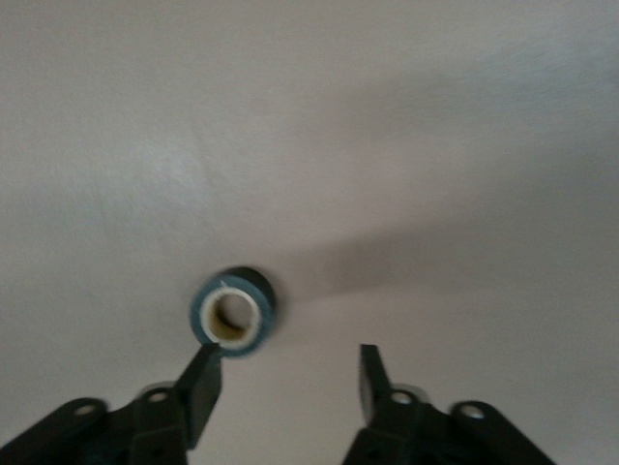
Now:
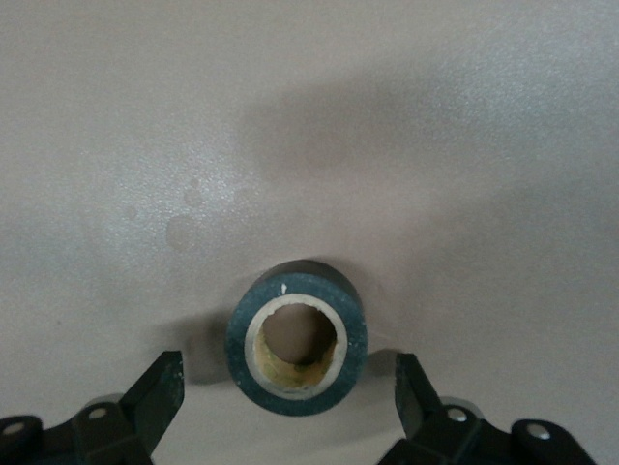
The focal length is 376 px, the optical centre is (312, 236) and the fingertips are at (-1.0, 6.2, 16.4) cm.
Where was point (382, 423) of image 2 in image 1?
[287, 370]
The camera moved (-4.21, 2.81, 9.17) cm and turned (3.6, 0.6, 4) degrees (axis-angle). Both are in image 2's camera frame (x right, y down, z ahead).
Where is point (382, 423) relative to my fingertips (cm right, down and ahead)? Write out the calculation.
Same point in image 1: (287, 370)
Lens distortion: small
Without the rotation = (287, 370) rotated by (-3.6, -0.6, -4) degrees = (293, 399)
Shift in x = 293 - 382 = -89 px
Pixels from centre = 293 - 312 = -19 px
Depth = (focal length × move right - pixels from centre × move ahead) / shift = (376 × (-4.21) - (-19) × 9.17) / (-89) = (-1582.96 - (-174.23)) / (-89) = -1408.73 / (-89) = 15.8 cm
Right of the camera = (x - centre x) × depth / focal length = (382 - 312) × 15.8 / 376 = 2.9 cm
Down from the camera = (y - centre y) × depth / focal length = (423 - 236) × 15.8 / 376 = 7.9 cm
Offset = (right, down, depth) - fingertips = (2.9, 7.9, 15.8) - (-1.0, 6.2, 16.4) = (3.9, 1.7, -0.6) cm
Between the fingers? maybe
